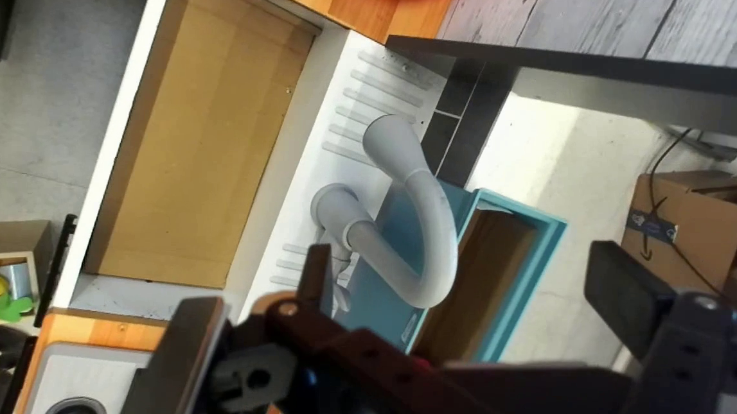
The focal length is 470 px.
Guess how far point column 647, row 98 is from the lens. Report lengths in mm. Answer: Somewhere near 246 mm.
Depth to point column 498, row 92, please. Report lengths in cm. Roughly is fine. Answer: 42 cm, roughly.
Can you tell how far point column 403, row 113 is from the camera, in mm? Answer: I'd say 490 mm.
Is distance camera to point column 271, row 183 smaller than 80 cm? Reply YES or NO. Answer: YES.
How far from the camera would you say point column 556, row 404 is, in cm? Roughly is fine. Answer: I'd say 8 cm.
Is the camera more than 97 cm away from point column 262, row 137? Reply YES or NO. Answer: NO.
